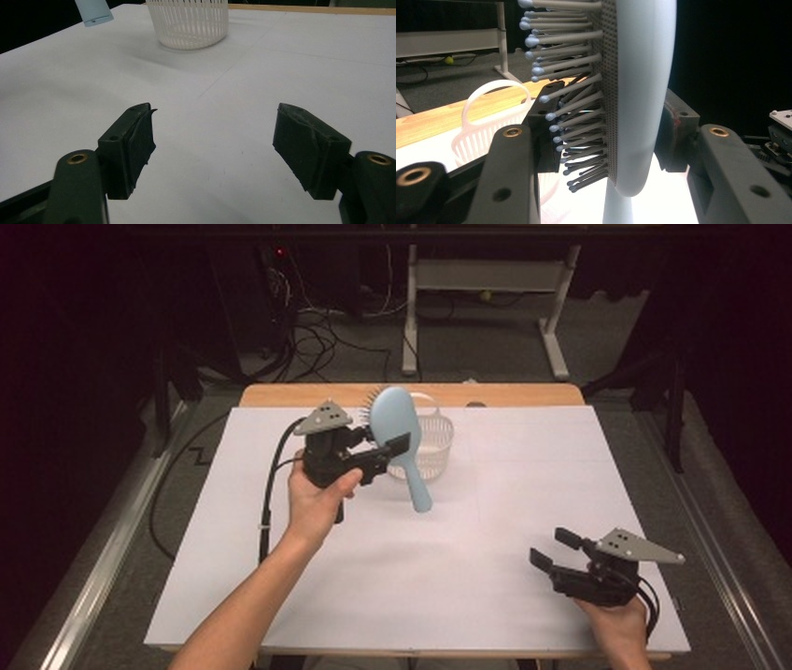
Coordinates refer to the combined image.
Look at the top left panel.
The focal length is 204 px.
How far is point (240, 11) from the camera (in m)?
0.416
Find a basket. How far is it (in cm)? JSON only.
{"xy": [192, 23], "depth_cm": 28.5}
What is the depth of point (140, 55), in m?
0.332
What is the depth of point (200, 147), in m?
0.176
